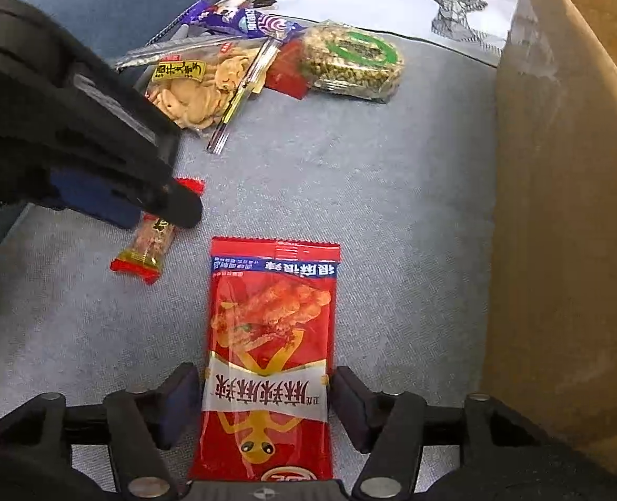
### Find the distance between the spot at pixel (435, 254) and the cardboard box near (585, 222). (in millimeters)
104 mm

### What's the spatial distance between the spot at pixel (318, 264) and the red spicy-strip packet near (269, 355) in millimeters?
42 mm

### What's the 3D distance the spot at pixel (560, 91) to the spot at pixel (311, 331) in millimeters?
153 mm

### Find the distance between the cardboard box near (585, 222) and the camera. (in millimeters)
106 mm

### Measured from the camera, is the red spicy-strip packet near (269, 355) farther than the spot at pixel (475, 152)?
no

